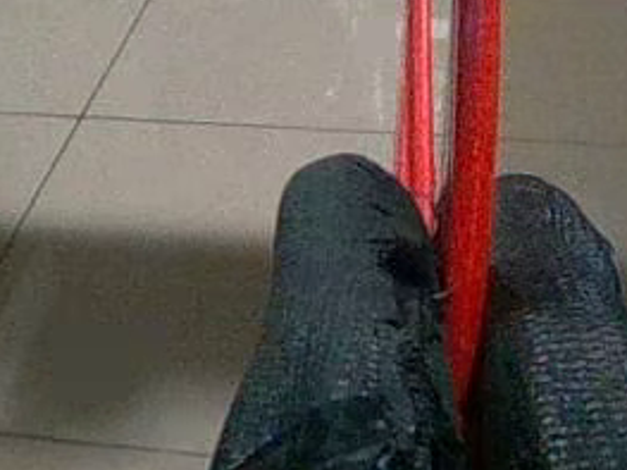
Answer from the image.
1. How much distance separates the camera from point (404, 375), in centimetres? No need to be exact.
~6cm.
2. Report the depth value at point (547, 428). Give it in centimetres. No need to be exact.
~6cm.
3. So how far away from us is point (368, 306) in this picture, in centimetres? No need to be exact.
~7cm.
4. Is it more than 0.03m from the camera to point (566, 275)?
Yes.
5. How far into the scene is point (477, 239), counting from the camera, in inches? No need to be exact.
~3in.
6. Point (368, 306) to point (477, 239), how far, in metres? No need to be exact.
~0.01m.
